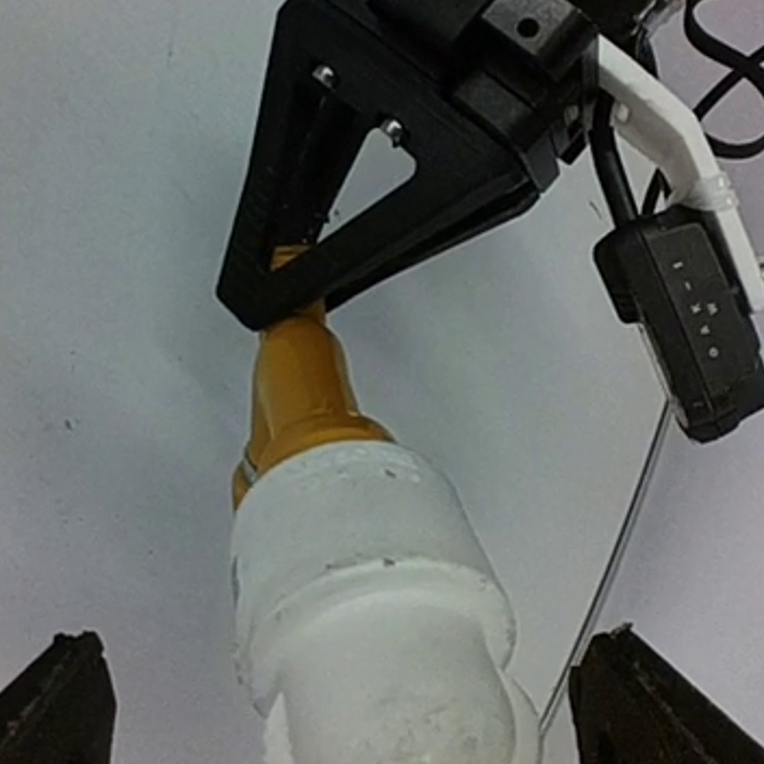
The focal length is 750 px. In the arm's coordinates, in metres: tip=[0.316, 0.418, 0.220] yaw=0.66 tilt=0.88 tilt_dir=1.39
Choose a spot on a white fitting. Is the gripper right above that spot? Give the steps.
White fitting: at (374, 615)
Spot straight below the gripper: (359, 676)
Offset right in the image ≈ -0.004 m
Offset up in the image ≈ 0.012 m
Image right, in the arm's axes = (cos(yaw), sin(yaw)) = (cos(0.66), sin(0.66)) = (0.790, 0.613)
Image up, in the arm's axes = (-sin(yaw), cos(yaw)) = (-0.613, 0.790)
Move = offset right × image right + offset up × image up = -0.004 × (0.790, 0.613) + 0.012 × (-0.613, 0.790) = (-0.011, 0.007) m
Goal = tip + move = (0.316, 0.418) + (-0.011, 0.007) = (0.305, 0.425) m
Length of the move = √((-0.011)² + 0.007²) = 0.013 m
Lined up (within 0.02 m)? 0.013 < 0.02, so yes
